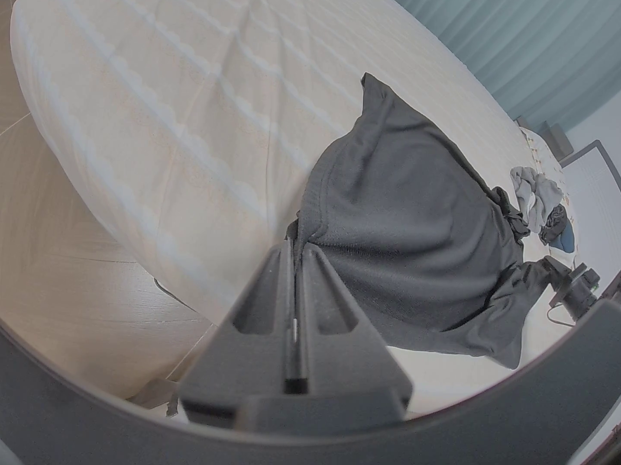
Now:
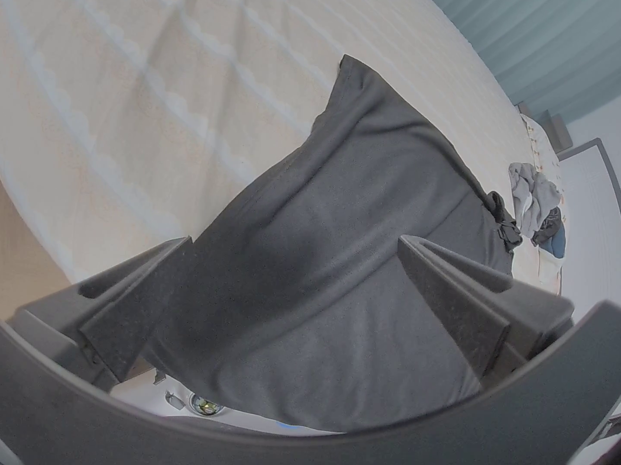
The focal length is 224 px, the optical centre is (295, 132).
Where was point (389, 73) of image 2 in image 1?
[396, 90]
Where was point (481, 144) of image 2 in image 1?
[481, 150]
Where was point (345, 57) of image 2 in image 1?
[366, 74]
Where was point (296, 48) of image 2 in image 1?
[324, 69]
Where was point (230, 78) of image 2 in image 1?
[280, 89]
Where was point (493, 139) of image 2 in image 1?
[493, 147]
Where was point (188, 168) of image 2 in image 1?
[258, 150]
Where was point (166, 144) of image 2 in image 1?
[240, 132]
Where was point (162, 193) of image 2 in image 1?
[240, 167]
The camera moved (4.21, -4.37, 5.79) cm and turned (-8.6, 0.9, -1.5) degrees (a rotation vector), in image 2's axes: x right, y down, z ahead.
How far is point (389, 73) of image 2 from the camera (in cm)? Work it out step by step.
In image 1: (396, 90)
Lens distortion: small
Corrected for the turn = (396, 90) rotated by (8.6, -0.9, 1.5) degrees = (397, 57)
Shift in y = 57 - 73 = -16 px
Pixels from centre = 57 - 132 = -75 px
Depth = (focal length * move down - pixels from centre * move ahead) / shift = (224 * (-4.37) - (-75) * 5.79) / (-16) = (-978.88 - (-434.25)) / (-16) = -544.63 / (-16) = 34.0 cm
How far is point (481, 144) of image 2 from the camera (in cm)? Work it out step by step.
In image 1: (481, 150)
Lens distortion: too large to triangulate
Estimated depth ~ 44.5 cm
